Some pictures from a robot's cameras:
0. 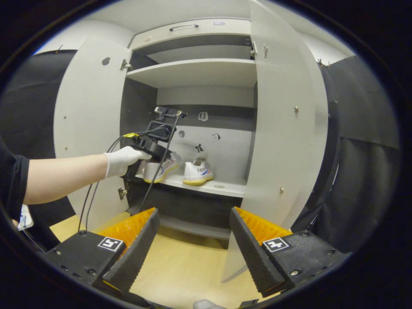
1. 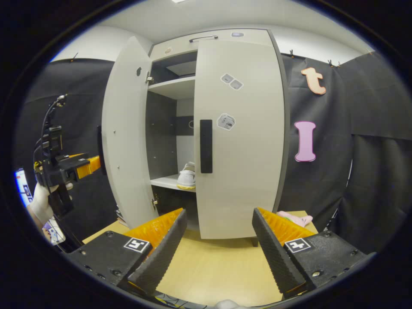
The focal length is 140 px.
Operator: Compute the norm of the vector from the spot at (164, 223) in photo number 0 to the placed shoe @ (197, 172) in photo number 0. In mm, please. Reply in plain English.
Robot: Just about 273 mm.
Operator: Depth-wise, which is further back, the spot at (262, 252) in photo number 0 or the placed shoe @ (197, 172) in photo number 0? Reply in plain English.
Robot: The more distant is the placed shoe @ (197, 172) in photo number 0.
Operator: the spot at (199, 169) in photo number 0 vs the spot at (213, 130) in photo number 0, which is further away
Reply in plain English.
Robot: The spot at (213, 130) in photo number 0, I'd say.
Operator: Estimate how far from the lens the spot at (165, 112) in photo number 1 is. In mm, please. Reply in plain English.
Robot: Roughly 631 mm from the viewpoint.
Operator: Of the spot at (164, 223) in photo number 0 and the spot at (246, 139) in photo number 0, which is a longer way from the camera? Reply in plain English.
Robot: the spot at (246, 139) in photo number 0
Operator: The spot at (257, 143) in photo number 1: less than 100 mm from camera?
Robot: No.
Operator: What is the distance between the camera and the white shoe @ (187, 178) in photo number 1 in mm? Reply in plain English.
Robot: I'd estimate 467 mm.
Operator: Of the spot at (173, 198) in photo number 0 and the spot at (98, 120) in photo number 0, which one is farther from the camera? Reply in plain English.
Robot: the spot at (173, 198) in photo number 0
